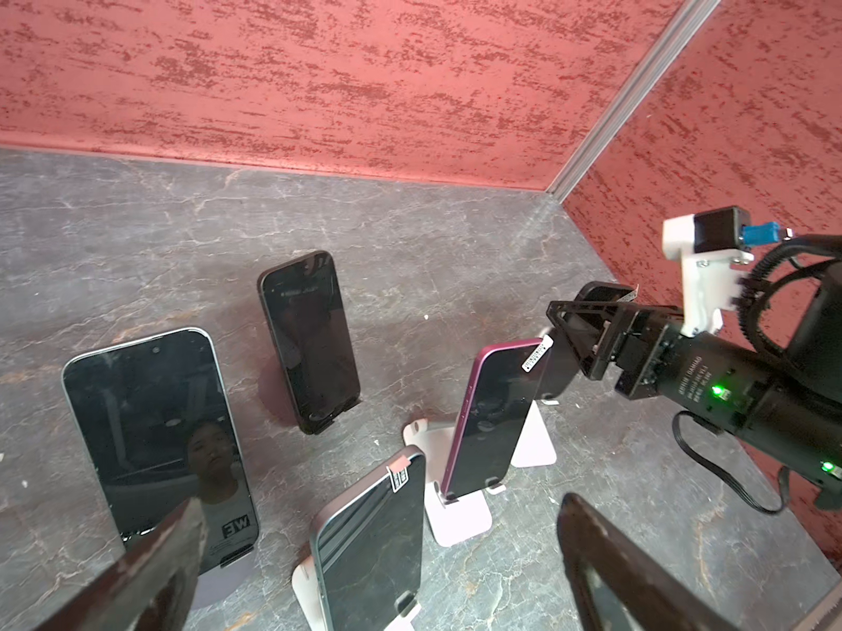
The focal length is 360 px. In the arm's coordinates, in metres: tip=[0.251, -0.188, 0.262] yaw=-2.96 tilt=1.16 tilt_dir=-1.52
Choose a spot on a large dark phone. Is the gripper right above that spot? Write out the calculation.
Large dark phone: at (299, 287)
Spot straight below the gripper: (317, 561)
Gap right in the image ≈ -0.030 m
Gap up in the image ≈ 0.176 m
Image right, in the arm's axes = (cos(yaw), sin(yaw)) = (cos(-2.96), sin(-2.96)) = (-0.984, -0.181)
Image up, in the arm's axes = (-sin(yaw), cos(yaw)) = (0.181, -0.984)
Move = gap right * image right + gap up * image up = -0.030 * (-0.984, -0.181) + 0.176 * (0.181, -0.984) = (0.061, -0.168) m
Target = tip + move = (0.251, -0.188) + (0.061, -0.168) = (0.312, -0.356) m
Length of the move = sqrt(0.061^2 + (-0.168)^2) = 0.179 m
Lined up (within 0.02 m)? 0.179 >= 0.02, so no
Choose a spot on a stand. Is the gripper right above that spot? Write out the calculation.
Stand: at (302, 579)
Spot straight below the gripper: (317, 561)
Gap right in the image ≈ 0.013 m (measured in the arm's xy plane; from this camera angle, the point appears left of the landing spot)
Gap up in the image ≈ 0.003 m
Image right, in the arm's axes = (cos(yaw), sin(yaw)) = (cos(-2.96), sin(-2.96)) = (-0.984, -0.181)
Image up, in the arm's axes = (-sin(yaw), cos(yaw)) = (0.181, -0.984)
Move = gap right * image right + gap up * image up = 0.013 * (-0.984, -0.181) + 0.003 * (0.181, -0.984) = (-0.012, -0.005) m
Target = tip + move = (0.251, -0.188) + (-0.012, -0.005) = (0.239, -0.193) m
Length of the move = sqrt((-0.012)^2 + (-0.005)^2) = 0.013 m
Lined up (within 0.02 m)? 0.013 < 0.02, so yes
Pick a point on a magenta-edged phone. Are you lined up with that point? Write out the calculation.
Magenta-edged phone: at (502, 386)
Spot straight below the gripper: (317, 561)
Gap right in the image ≈ 0.133 m
Gap up in the image ≈ 0.111 m
Image right, in the arm's axes = (cos(yaw), sin(yaw)) = (cos(-2.96), sin(-2.96)) = (-0.984, -0.181)
Image up, in the arm's axes = (-sin(yaw), cos(yaw)) = (0.181, -0.984)
Move = gap right * image right + gap up * image up = 0.133 * (-0.984, -0.181) + 0.111 * (0.181, -0.984) = (-0.111, -0.133) m
Target = tip + move = (0.251, -0.188) + (-0.111, -0.133) = (0.140, -0.321) m
Length of the move = sqrt((-0.111)^2 + (-0.133)^2) = 0.173 m
Lined up (within 0.02 m)? 0.173 >= 0.02, so no
